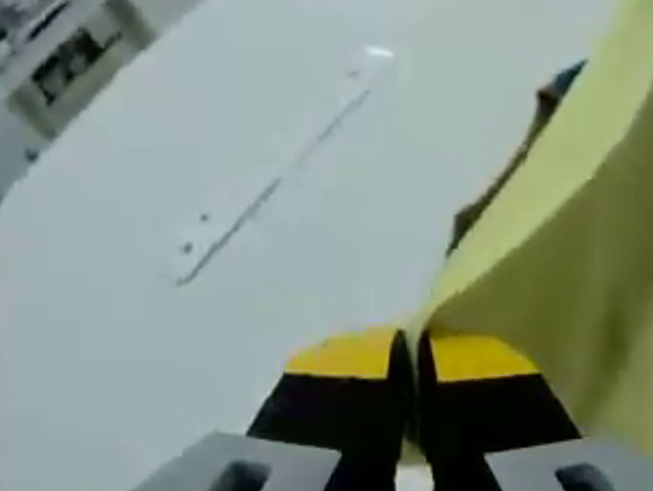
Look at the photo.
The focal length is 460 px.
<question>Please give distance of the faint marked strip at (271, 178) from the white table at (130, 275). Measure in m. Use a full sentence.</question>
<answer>The 3D distance between the faint marked strip at (271, 178) and the white table at (130, 275) comes to 0.170 metres.</answer>
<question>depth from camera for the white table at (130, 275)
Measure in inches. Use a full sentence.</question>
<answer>The white table at (130, 275) lies at roughly 16.3 inches from the camera.</answer>
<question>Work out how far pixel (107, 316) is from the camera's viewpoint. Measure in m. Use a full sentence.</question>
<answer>The estimated depth of pixel (107, 316) from the camera is 0.400 metres.</answer>
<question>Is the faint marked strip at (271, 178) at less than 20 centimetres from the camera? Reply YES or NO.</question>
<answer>NO</answer>
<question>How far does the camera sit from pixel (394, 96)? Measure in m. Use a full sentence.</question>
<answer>Relative to the camera, pixel (394, 96) sits at a depth of 0.377 metres.</answer>
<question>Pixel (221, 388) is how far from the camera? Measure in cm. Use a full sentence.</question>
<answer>From the viewpoint of this photo, pixel (221, 388) is 30.2 centimetres away.</answer>
